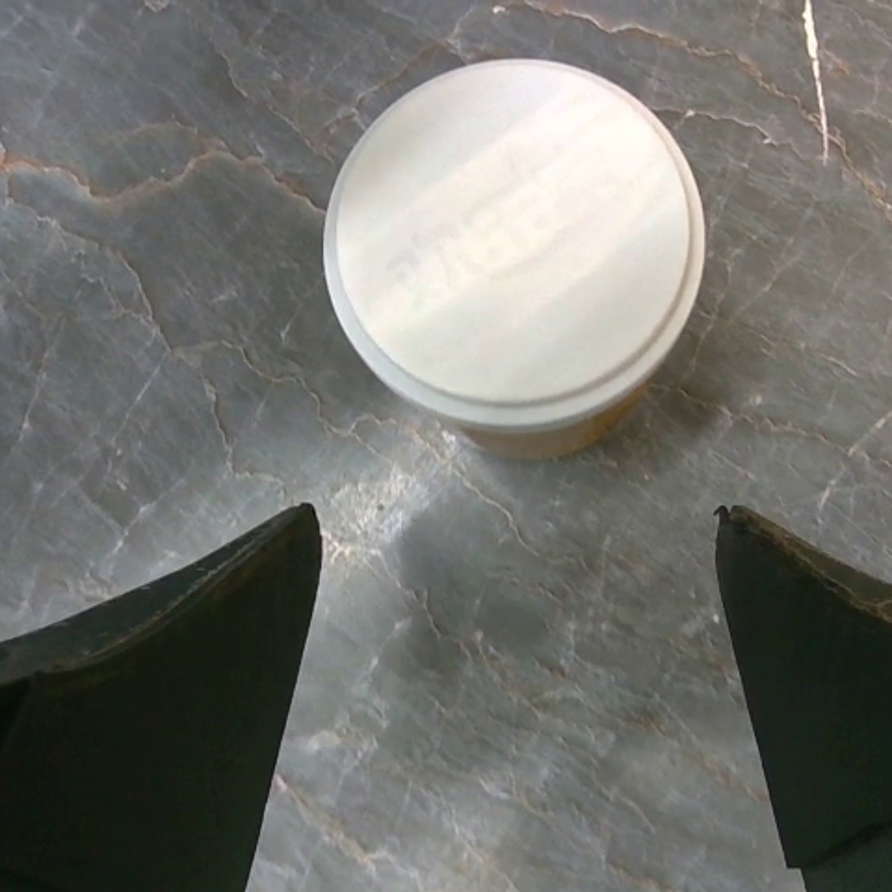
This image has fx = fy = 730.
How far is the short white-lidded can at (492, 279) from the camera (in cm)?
12.5
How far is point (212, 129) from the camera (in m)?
0.208
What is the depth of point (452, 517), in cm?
19.1
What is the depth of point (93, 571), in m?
0.196
